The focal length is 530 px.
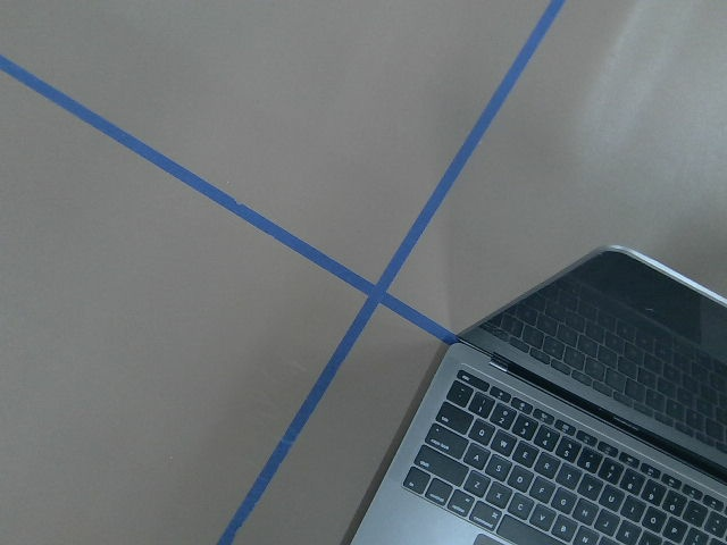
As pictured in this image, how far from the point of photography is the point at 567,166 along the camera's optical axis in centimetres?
43.3

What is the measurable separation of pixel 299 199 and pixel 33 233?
8.46 inches

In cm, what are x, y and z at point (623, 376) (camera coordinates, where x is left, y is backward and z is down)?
(-17.1, -34.8, 6.7)

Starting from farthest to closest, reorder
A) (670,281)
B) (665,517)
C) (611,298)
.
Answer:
(665,517) > (611,298) > (670,281)

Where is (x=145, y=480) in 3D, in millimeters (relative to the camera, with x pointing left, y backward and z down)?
(172, -416, 163)

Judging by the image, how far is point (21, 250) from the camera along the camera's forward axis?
42.2cm

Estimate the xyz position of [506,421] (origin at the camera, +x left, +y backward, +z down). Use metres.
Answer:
(-0.113, -0.416, 0.116)

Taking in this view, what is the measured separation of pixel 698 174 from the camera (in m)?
0.435

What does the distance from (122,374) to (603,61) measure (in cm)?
46.8

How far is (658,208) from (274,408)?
35.3 cm

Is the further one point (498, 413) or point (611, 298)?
point (498, 413)

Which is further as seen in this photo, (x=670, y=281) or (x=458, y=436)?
(x=458, y=436)

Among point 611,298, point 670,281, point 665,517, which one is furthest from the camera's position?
point 665,517

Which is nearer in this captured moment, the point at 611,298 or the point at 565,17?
the point at 611,298

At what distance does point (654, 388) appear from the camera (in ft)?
1.121

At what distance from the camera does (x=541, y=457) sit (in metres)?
0.416

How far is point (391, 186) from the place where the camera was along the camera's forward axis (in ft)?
1.409

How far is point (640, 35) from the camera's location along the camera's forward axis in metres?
0.438

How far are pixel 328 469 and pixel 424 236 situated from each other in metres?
0.201

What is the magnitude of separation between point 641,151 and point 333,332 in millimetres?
294

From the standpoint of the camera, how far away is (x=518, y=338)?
0.365m

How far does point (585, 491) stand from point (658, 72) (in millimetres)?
348

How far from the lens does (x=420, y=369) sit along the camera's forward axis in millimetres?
424
